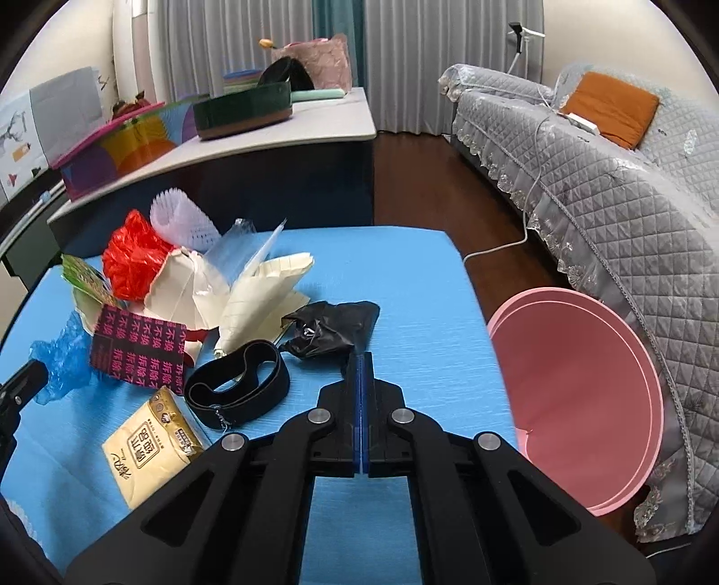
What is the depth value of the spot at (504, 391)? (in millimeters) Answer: 155
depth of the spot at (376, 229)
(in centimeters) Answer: 28.3
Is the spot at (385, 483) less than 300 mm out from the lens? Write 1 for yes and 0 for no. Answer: 1
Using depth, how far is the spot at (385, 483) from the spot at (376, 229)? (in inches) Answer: 9.2
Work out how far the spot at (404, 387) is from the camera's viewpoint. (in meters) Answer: 0.162
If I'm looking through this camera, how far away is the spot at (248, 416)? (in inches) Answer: 5.6
